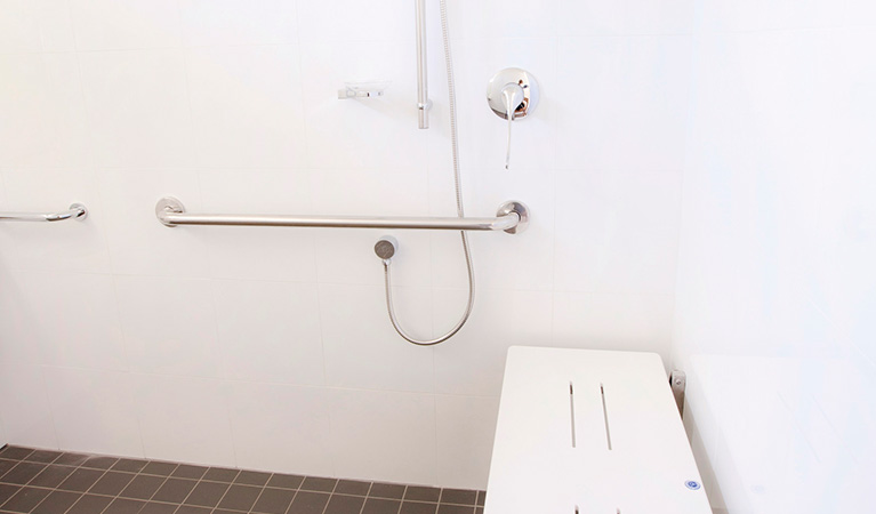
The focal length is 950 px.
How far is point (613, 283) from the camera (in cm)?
244.6
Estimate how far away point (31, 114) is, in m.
2.621
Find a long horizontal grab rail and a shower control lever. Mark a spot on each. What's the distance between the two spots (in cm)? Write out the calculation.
Long horizontal grab rail: pixel (501, 221), depth ≈ 234.8 cm
Shower control lever: pixel (512, 98), depth ≈ 231.0 cm
Gap across the image ≈ 29.8 cm
Depth gap = 234.8 − 231.0 = 3.8 cm
Straight-line distance = √(gap across the image² + depth gap²) = √(29.8² + 3.8²) = 30.0 cm
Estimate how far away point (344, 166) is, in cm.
248.4
